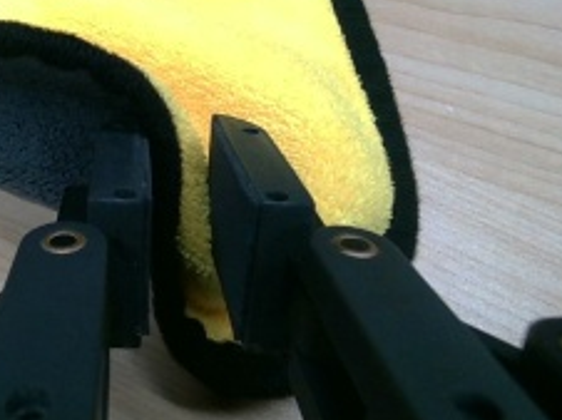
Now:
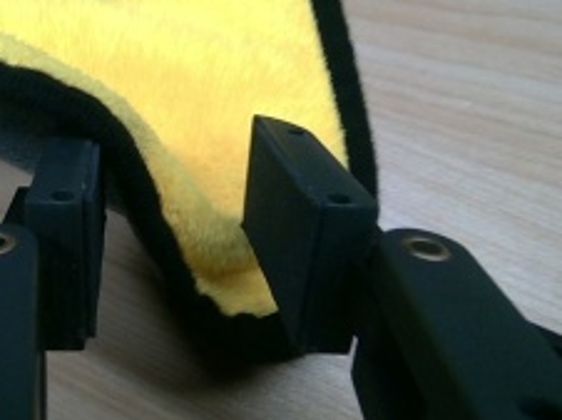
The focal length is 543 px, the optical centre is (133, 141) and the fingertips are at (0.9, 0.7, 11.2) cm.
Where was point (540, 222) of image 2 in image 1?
[521, 236]
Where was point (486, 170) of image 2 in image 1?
[467, 179]
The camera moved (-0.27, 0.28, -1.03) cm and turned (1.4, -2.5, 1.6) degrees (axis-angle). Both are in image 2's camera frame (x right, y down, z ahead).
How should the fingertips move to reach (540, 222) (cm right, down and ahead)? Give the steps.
Same point in image 1: (521, 236)
Lens distortion: small
With the camera's turn undone = (521, 236) rotated by (-1.4, 2.5, -1.6) degrees = (563, 242)
Shift in x = 563 - 540 = 23 px
Pixels from centre = 563 - 133 = 430 px
Depth = (focal length * move right - pixels from centre * move ahead) / shift = (543 * (-0.27) - 430 * (-1.03)) / 23 = (-146.61 - (-442.9)) / 23 = 296.29 / 23 = 12.9 cm
Right of the camera ≈ 9.8 cm
Down from the camera ≈ 2.0 cm
Offset = (right, down, depth) - fingertips = (9.8, 2.0, 12.9) - (0.9, 0.7, 11.2) = (8.9, 1.3, 1.7) cm
Between the fingers? no
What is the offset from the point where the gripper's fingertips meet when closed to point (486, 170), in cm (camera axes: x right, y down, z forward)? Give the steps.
Same point in image 1: (467, 179)
Lens distortion: small
With the camera's turn undone = (467, 179) rotated by (-1.4, 2.5, -1.6) degrees = (502, 184)
Shift in x = 502 - 486 = 16 px
Pixels from centre = 502 - 133 = 369 px
Depth = (focal length * move right - pixels from centre * move ahead) / shift = (543 * (-0.27) - 369 * (-1.03)) / 16 = (-146.61 - (-380.07)) / 16 = 233.46 / 16 = 14.6 cm
Right of the camera = (x - centre x) * depth / focal length = (486 - 133) * 14.6 / 543 = 9.5 cm
Down from the camera = (y - centre y) * depth / focal length = (170 - 141) * 14.6 / 543 = 0.8 cm
Offset = (right, down, depth) - fingertips = (9.5, 0.8, 14.6) - (0.9, 0.7, 11.2) = (8.6, 0.1, 3.4) cm
Between the fingers? no
